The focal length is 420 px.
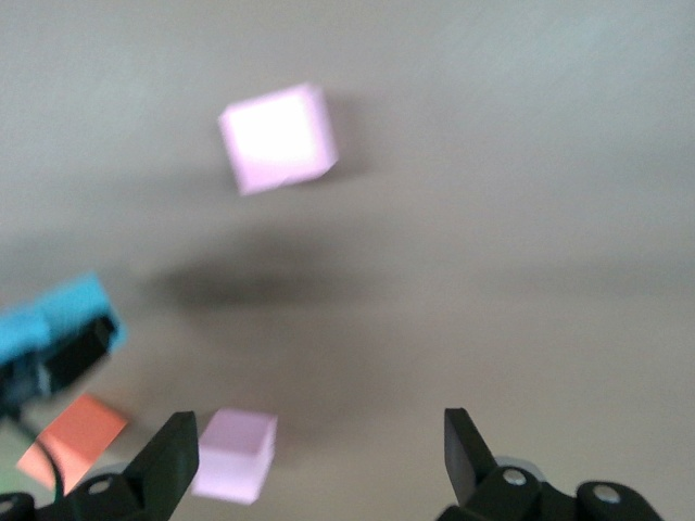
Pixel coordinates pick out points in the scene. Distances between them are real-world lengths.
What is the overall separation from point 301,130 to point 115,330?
0.694 ft

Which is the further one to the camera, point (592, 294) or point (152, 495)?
point (592, 294)

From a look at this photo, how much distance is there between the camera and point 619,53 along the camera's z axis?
31.1 centimetres

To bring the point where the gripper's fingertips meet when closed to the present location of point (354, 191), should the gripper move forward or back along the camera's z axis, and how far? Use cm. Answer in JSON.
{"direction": "forward", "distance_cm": 20.1}

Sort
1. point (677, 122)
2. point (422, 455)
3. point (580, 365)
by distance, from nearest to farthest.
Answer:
point (677, 122), point (580, 365), point (422, 455)

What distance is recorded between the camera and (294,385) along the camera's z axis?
1.437ft

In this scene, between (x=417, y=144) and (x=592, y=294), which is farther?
(x=592, y=294)

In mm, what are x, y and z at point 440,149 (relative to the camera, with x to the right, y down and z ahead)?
(75, -93, 347)

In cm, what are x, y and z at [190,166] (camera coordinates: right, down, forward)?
(-14.1, -8.5, 37.1)

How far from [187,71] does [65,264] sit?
9.07 inches

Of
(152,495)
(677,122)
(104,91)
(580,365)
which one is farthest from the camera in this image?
(580,365)

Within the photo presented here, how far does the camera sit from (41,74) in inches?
14.10

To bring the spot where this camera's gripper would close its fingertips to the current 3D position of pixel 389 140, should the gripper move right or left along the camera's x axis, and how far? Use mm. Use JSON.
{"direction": "right", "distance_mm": 43}

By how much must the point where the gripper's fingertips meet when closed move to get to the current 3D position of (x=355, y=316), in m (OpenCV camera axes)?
(0.016, -0.008, 0.240)

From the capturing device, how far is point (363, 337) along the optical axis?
0.411 metres

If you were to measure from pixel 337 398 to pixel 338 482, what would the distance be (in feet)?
0.378

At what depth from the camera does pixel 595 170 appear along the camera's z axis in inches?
13.38

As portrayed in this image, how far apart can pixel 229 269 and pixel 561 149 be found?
0.309 metres

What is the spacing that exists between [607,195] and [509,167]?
8.5cm

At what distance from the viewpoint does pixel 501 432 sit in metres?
0.432

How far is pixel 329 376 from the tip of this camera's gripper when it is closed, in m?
0.272

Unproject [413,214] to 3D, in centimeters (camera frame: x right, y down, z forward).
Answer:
(5.5, -4.2, 36.7)

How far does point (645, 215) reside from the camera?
1.140 ft

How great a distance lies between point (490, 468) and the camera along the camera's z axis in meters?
0.113

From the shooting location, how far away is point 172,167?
373 mm

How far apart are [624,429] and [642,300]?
0.464 feet

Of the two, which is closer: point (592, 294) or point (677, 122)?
point (677, 122)
